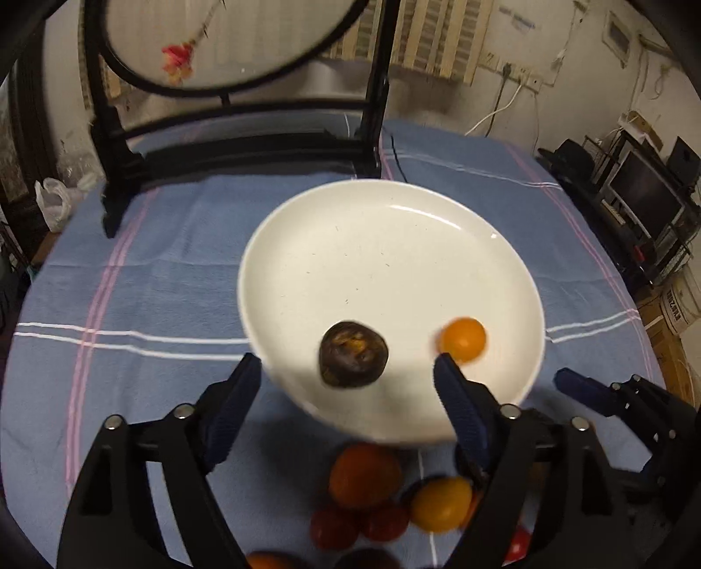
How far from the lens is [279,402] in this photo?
166 mm

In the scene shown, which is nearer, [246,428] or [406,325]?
[246,428]

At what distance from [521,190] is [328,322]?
0.43 meters

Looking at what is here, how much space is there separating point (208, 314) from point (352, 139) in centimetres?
25.1

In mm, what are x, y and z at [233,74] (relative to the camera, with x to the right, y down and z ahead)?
(-119, -224, 198)

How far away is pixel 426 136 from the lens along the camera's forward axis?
1.472 ft

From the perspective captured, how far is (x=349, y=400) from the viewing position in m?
0.16

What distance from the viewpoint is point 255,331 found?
159mm

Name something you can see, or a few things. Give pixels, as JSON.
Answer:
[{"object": "cardboard box", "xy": [664, 348]}]

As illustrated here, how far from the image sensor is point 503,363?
18.4 centimetres

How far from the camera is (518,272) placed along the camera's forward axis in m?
0.23

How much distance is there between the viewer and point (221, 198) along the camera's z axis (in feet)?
0.91

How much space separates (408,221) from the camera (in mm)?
275

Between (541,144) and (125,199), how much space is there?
4.905 ft

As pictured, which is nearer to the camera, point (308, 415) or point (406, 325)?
point (308, 415)

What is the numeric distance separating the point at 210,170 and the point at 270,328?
26.1 centimetres

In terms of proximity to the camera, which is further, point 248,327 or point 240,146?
point 240,146

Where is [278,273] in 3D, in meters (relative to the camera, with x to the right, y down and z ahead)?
(-0.055, -0.012, 0.214)
